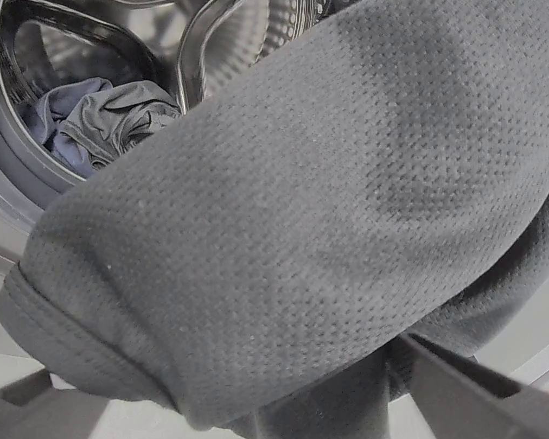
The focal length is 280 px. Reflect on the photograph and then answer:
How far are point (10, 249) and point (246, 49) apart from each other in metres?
0.459

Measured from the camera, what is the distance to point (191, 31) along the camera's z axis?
35.1cm

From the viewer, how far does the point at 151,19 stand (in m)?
0.318

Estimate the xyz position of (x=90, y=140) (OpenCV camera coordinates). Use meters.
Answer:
(-0.209, -0.087, 0.273)

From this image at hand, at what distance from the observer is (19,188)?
0.541 ft

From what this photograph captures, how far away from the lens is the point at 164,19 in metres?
0.324

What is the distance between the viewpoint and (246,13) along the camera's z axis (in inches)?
15.18

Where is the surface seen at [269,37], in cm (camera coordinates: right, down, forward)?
(-0.5, -33.0, 44.8)

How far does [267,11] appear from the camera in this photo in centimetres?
40.5

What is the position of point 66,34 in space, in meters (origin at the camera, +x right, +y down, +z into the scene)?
(-0.302, -0.265, 0.293)

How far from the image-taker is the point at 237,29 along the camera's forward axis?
40.2 cm

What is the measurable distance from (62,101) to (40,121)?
0.034 metres

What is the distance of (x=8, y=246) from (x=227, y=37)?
42.3 cm

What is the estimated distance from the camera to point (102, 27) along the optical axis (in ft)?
0.995

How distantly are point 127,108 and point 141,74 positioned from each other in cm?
10.8

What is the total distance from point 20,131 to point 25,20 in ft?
0.836

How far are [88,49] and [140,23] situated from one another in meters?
0.091

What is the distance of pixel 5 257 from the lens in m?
0.187
